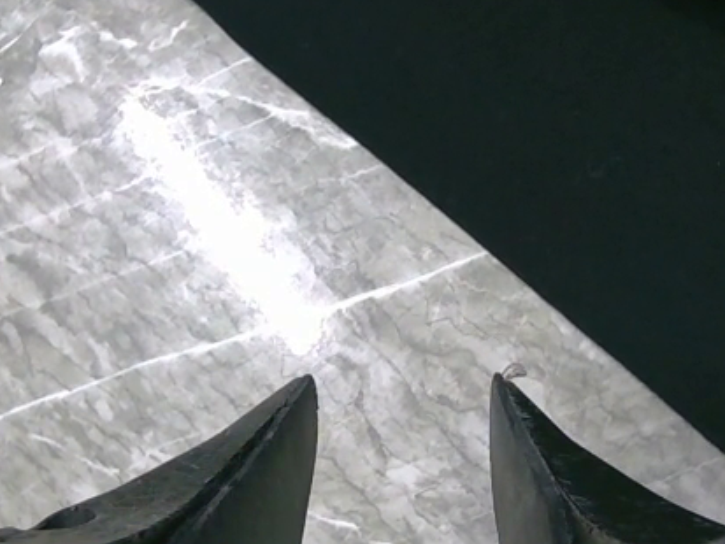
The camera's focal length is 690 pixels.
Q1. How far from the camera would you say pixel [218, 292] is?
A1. 28.4 cm

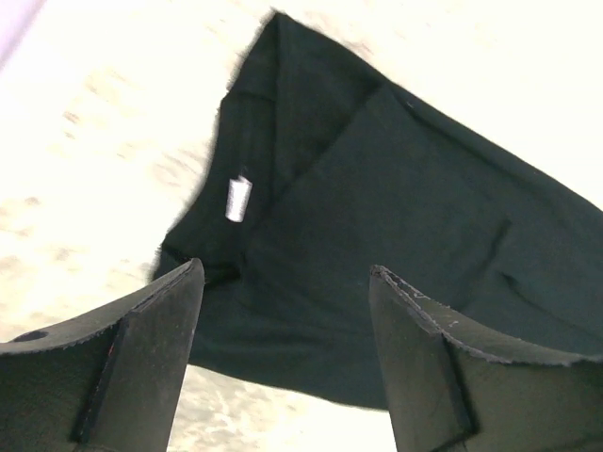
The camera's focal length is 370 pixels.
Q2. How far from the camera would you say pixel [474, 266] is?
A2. 36.1 cm

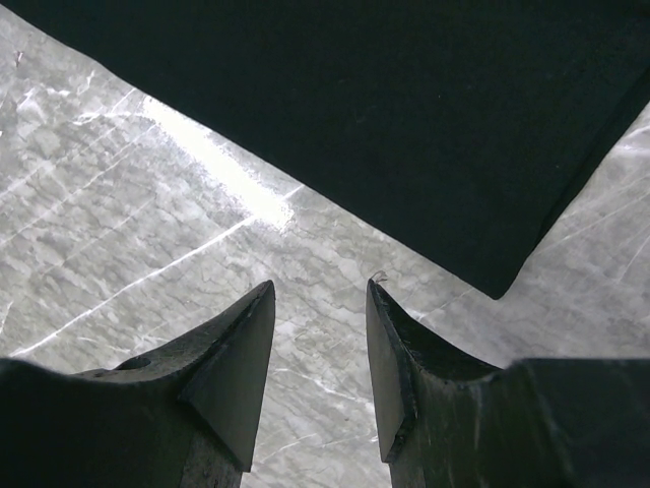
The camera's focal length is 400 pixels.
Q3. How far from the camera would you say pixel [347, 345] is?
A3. 23.9 cm

